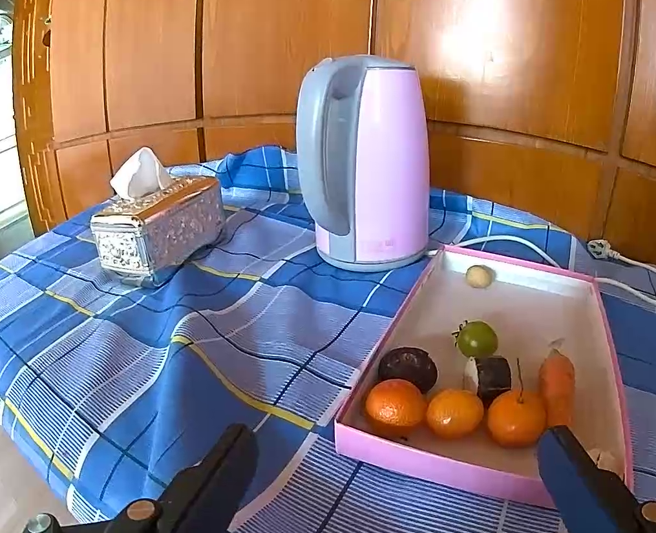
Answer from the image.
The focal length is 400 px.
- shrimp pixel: no shrimp in this image
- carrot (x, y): 557,380
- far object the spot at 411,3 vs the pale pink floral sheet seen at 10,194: can't see any pale pink floral sheet
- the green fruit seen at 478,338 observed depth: 0.30 metres
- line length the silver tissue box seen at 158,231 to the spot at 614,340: 0.53 metres
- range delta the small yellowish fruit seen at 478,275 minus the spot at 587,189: -0.09 metres
